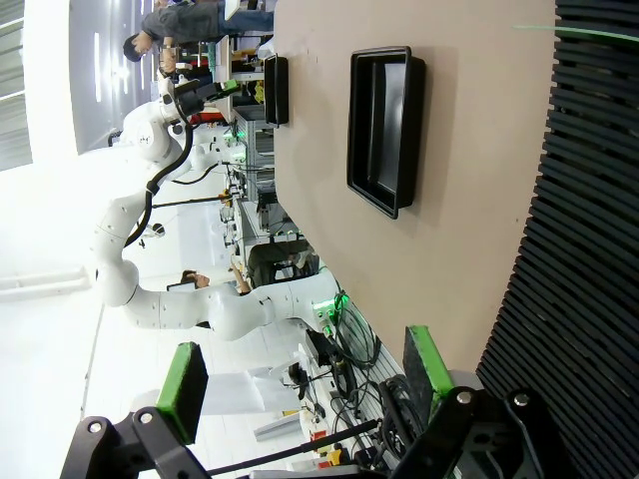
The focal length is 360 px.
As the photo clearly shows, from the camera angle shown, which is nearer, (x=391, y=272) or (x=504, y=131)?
(x=504, y=131)

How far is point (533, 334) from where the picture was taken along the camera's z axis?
235mm

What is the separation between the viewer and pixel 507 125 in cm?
25.5

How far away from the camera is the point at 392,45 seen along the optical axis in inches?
15.22

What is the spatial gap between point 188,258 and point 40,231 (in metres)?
2.575

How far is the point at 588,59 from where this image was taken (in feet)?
0.499

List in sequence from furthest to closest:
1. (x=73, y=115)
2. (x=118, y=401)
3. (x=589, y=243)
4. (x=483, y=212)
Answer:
(x=73, y=115)
(x=118, y=401)
(x=483, y=212)
(x=589, y=243)

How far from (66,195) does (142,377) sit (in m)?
2.306

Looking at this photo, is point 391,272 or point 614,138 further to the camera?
point 391,272

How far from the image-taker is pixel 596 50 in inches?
5.68

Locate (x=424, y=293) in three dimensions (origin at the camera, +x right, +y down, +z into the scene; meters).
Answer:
(0.123, 0.055, 0.414)

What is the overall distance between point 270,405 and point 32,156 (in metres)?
3.978

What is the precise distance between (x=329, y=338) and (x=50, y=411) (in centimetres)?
307.9

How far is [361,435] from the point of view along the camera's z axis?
38.68 inches

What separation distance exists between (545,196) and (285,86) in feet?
2.446

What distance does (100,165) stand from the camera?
3519 millimetres

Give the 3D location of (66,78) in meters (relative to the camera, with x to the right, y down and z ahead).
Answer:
(-2.761, -1.836, 2.923)

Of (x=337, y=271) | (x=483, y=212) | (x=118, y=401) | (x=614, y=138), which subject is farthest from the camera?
(x=118, y=401)

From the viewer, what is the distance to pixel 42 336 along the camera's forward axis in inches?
125.93

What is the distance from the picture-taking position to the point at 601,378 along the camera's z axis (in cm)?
17.4

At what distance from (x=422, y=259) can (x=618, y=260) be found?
0.828 feet

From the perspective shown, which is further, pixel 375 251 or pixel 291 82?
pixel 291 82

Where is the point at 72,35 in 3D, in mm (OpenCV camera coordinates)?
(-2762, -2358, 2828)
